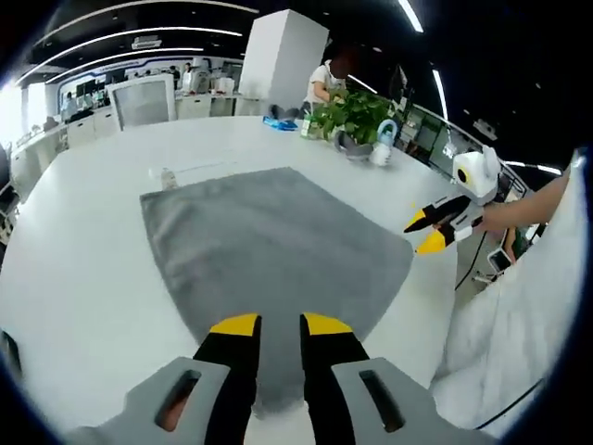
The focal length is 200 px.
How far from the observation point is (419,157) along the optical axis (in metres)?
5.23

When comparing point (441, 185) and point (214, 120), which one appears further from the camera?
point (441, 185)

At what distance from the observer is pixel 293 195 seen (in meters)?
0.38

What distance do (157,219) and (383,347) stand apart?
34.3cm

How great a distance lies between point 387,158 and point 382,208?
16.34 inches

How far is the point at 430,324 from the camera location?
19.9 cm

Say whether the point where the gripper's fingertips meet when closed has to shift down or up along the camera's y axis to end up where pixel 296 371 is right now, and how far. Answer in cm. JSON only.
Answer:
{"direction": "down", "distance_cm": 8.0}

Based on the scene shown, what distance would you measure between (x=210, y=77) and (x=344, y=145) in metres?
3.30

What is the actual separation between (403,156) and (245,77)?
345.4cm

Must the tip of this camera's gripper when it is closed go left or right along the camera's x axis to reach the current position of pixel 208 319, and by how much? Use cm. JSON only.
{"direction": "left", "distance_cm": 7.4}

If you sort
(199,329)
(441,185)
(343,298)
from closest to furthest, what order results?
(199,329) → (343,298) → (441,185)

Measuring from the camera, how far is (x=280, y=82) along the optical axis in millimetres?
2729

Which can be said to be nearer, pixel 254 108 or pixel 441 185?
pixel 441 185

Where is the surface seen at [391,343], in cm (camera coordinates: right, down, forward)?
(12.1, 13.8, 17.6)

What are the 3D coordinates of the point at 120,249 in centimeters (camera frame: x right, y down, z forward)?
(-22.2, 3.3, 18.9)

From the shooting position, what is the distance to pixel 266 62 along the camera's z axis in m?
2.55

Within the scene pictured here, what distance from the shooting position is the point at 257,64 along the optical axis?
2.72m

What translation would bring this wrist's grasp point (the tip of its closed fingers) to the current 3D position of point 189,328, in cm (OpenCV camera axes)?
(-8.9, 4.6, 2.4)

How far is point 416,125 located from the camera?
497.5 cm

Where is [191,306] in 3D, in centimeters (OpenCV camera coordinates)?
(-9.6, 8.1, 16.7)

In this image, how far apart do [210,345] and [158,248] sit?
190mm

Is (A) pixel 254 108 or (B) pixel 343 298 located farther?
(A) pixel 254 108

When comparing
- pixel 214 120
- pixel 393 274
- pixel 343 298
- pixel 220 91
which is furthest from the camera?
pixel 220 91

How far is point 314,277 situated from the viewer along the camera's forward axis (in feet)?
0.76

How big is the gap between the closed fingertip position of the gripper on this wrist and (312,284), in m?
0.10

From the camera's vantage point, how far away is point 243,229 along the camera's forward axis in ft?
0.88

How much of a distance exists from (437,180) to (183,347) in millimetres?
1529
